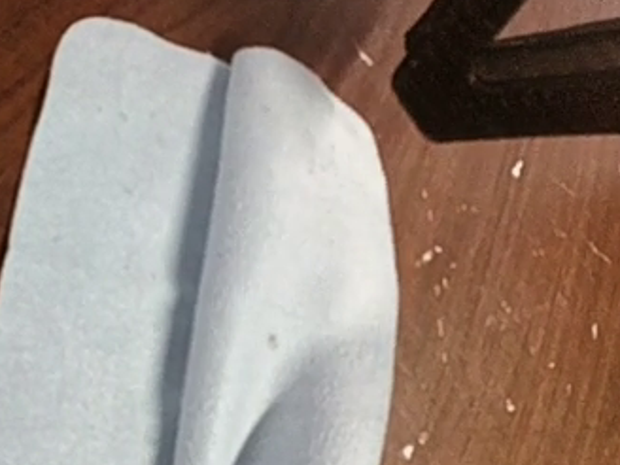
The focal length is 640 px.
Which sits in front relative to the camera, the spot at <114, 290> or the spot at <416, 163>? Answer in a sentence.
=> The closer one is the spot at <114, 290>.
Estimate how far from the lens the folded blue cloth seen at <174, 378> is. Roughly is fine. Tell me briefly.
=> 11 cm or so.
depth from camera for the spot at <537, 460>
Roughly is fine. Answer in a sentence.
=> The camera is 17 cm from the spot at <537, 460>.
